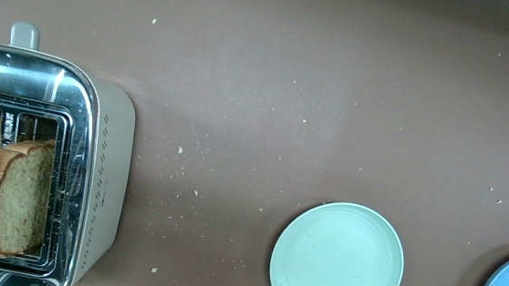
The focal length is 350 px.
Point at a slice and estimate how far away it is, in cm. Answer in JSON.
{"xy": [11, 199], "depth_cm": 30.4}
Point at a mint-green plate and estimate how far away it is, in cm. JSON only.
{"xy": [337, 259], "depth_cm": 53.3}
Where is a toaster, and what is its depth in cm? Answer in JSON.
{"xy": [44, 97], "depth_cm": 31.5}
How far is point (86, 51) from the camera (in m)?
0.481
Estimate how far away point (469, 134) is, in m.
0.511
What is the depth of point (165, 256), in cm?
53.2
